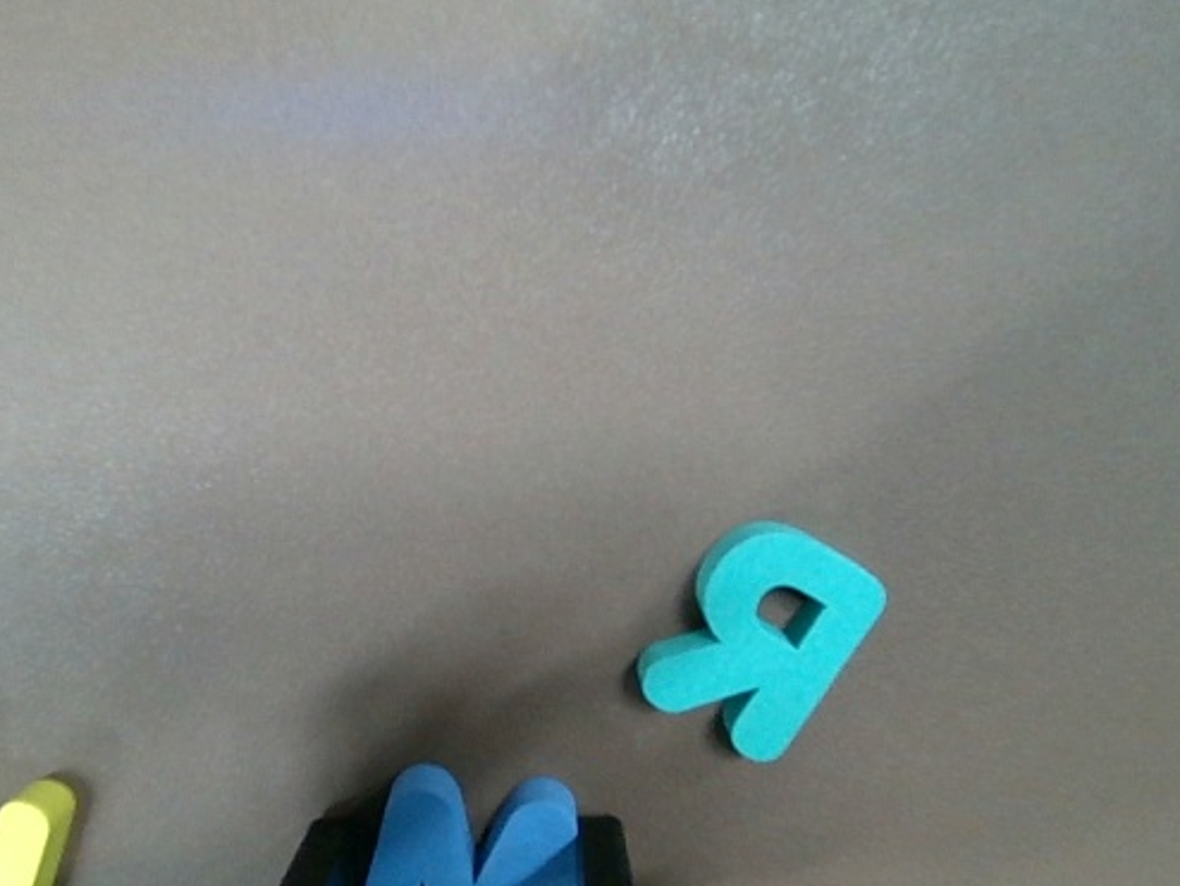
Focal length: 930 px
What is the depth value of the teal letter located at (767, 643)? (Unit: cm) Approx. 14.0 centimeters
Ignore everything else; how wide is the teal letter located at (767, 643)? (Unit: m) Approx. 0.025 meters
